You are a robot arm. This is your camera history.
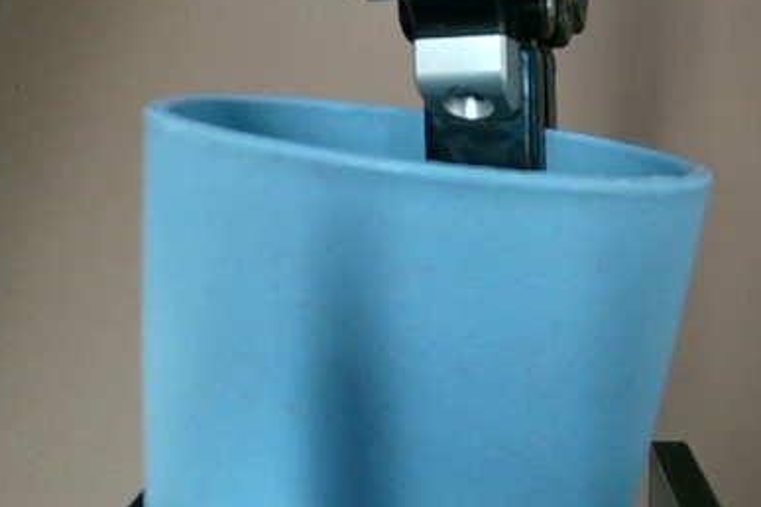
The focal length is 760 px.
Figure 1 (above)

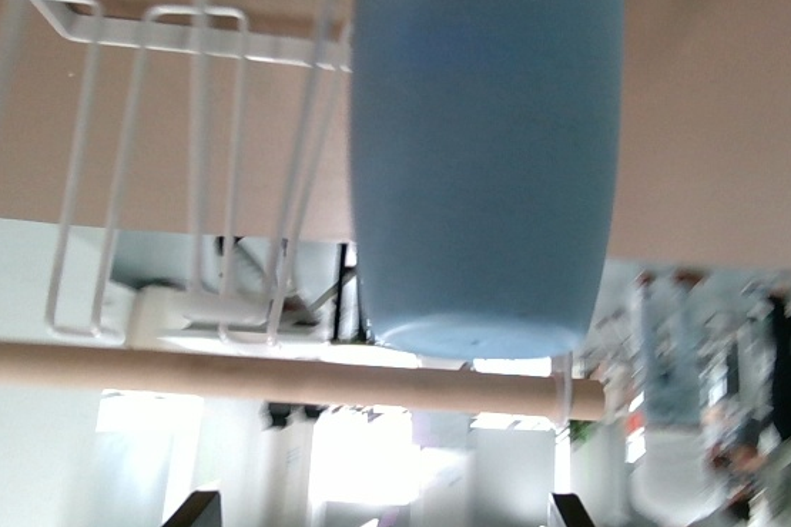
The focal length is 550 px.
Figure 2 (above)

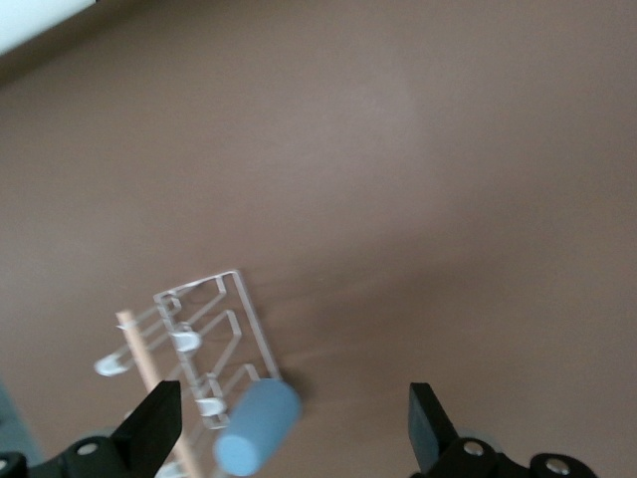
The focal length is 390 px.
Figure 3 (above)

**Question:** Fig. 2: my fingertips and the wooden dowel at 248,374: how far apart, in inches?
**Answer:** 2.2 in

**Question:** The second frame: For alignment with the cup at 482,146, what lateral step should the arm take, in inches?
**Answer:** right: 0.9 in

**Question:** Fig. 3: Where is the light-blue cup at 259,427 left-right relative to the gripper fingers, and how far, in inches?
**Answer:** left: 2.6 in

